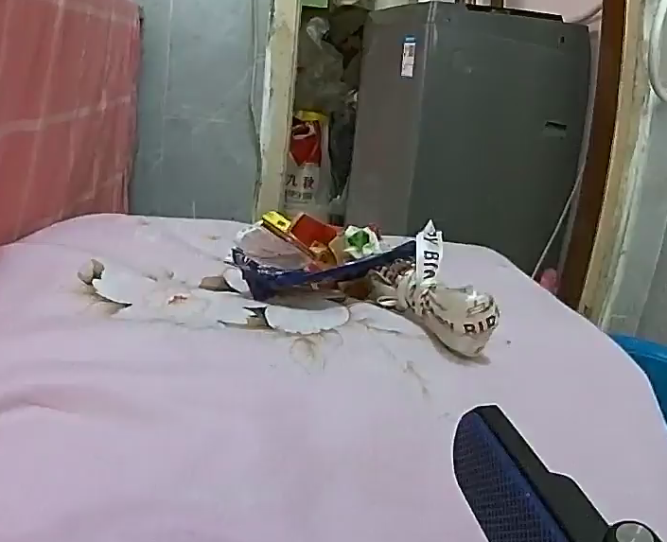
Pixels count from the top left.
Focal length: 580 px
Depth of the grey appliance near (466, 118) from the viewer in m? 1.341
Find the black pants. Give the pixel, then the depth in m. Not in frame.
what is distance of the crumpled white lettered wrapper to the camera
[m] 0.324
Out of point (46, 249) and the pink cloth near (201, 506), which one is the farther away? point (46, 249)
